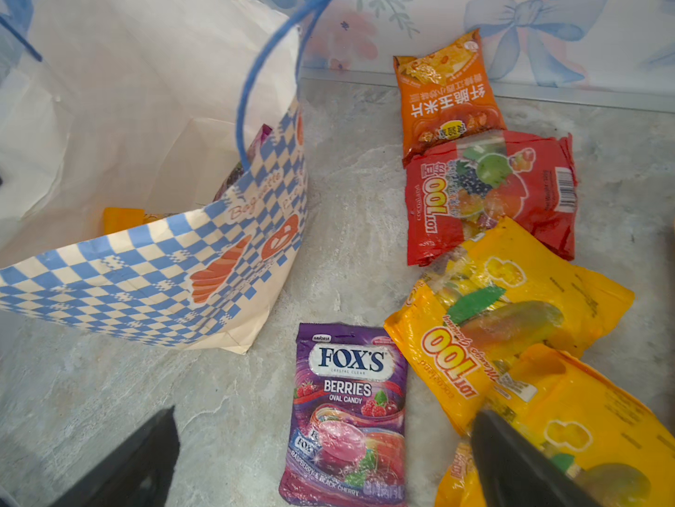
(1) How far from the camera would you say the red packet seen at 488,195 is?
Solution: 33.8 centimetres
(2) How far from the camera would you say the orange packet seen at 446,95 is?
Solution: 40.7 centimetres
(3) In this wrist-cam shot, is the red packet seen at 488,195 right of the fingers? (Y/N)
Solution: Y
